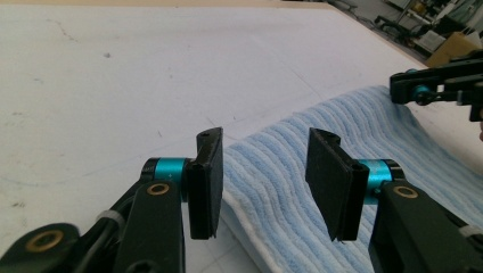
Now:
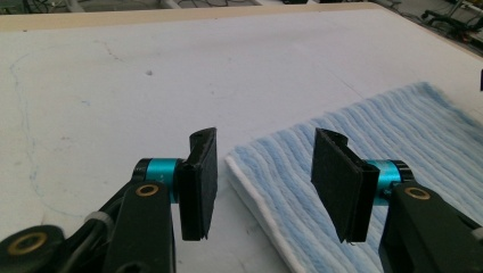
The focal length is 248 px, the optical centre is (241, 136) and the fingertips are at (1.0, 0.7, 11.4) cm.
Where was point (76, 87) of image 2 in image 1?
[28, 64]
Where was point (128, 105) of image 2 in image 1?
[85, 85]
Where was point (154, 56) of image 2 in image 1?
[112, 39]
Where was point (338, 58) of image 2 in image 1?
[293, 52]
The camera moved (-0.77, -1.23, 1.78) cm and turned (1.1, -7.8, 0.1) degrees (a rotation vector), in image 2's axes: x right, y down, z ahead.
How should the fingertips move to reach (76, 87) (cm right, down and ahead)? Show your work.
Same point in image 1: (28, 64)
Lens distortion: small
Corrected for the turn = (28, 64) rotated by (-1.1, 7.8, -0.1) degrees = (82, 76)
Parallax in y = 76 - 87 = -11 px
Pixels from centre = 76 - 136 = -60 px
Depth = (focal length · move down - pixels from centre · move ahead) / parallax = (248 · (-1.23) - (-60) · 1.78) / (-11) = (-305.04 - (-106.8)) / (-11) = -198.24 / (-11) = 18.0 cm
Right of the camera = (x - centre x) · depth / focal length = (76 - 241) · 18.0 / 248 = -12.0 cm
Down from the camera = (y - centre y) · depth / focal length = (87 - 136) · 18.0 / 248 = -3.6 cm
Offset = (right, down, depth) - fingertips = (-12.0, -3.6, 18.0) - (1.0, 0.7, 11.4) = (-13.0, -4.3, 6.6) cm
Would the fingertips close on that exact spot? no
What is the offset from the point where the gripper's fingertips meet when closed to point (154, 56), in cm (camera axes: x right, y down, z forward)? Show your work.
Same point in image 1: (112, 39)
Lens distortion: small
Corrected for the turn = (112, 39) rotated by (-1.1, 7.8, -0.1) degrees = (153, 50)
Parallax in y = 50 - 56 = -6 px, too small to triangulate
Estimated depth ≈ 23.8 cm
Right of the camera = (x - centre x) · depth / focal length = (154 - 241) · 23.8 / 248 = -8.3 cm
Down from the camera = (y - centre y) · depth / focal length = (56 - 136) · 23.8 / 248 = -7.7 cm
Offset = (right, down, depth) - fingertips = (-8.3, -7.7, 23.8) - (1.0, 0.7, 11.4) = (-9.3, -8.4, 12.4) cm
Would the fingertips close on that exact spot? no
